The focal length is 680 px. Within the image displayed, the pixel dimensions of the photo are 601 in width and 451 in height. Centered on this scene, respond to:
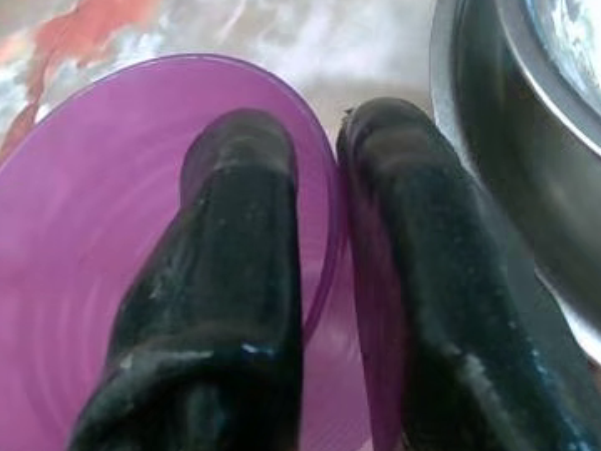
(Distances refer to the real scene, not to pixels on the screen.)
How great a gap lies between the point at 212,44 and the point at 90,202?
0.109 meters

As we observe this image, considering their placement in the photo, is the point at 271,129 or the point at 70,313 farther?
the point at 70,313

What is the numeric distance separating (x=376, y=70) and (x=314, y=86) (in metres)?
0.020

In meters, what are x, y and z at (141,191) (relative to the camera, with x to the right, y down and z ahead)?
(-0.037, -0.008, 0.156)

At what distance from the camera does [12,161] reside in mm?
149

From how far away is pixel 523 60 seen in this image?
0.119 m

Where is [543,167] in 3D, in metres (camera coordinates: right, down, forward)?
(0.048, -0.012, 0.134)

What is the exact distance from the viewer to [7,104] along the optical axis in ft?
0.943

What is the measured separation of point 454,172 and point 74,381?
0.103 metres

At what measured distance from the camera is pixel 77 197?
0.509ft

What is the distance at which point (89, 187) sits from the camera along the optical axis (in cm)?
15.5

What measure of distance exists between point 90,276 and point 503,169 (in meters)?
0.095

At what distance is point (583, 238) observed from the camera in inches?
5.12

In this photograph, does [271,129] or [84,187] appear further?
[84,187]

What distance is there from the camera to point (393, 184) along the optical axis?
73 mm

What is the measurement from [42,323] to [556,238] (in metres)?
0.110

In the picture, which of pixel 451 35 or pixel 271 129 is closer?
pixel 271 129

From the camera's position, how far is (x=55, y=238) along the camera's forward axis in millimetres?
155

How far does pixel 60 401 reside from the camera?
0.455 feet

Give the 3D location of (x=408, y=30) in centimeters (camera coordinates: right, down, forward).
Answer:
(3.4, -6.1, 20.9)

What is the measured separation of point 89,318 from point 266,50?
0.385 ft
